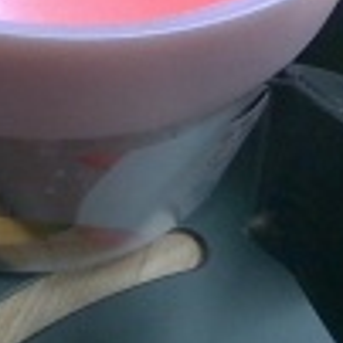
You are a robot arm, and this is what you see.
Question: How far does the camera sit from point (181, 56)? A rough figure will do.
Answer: Around 7 cm.

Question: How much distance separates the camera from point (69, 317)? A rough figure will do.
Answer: Around 13 cm.

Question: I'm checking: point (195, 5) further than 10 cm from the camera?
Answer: No.

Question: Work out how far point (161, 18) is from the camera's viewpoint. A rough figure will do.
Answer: Around 7 cm.

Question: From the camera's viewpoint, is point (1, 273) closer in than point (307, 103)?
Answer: No.

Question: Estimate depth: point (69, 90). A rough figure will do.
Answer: Around 7 cm.

